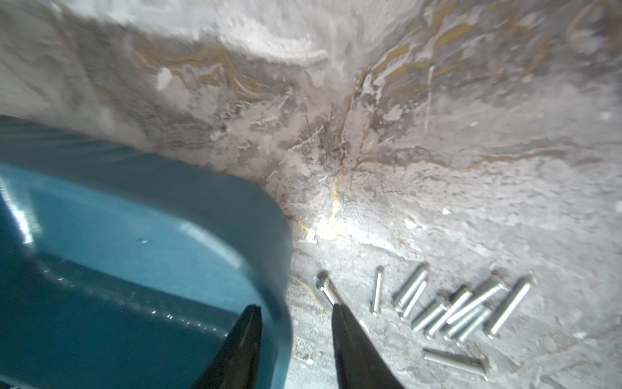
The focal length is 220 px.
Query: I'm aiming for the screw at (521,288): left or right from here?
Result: Right
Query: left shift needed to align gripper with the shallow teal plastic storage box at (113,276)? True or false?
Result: True
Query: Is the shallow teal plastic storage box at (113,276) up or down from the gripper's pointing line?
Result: Down
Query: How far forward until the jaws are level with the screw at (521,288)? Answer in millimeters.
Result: About 30 mm
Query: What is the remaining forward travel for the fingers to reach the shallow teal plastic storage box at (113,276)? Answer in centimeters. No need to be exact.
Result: About 7 cm
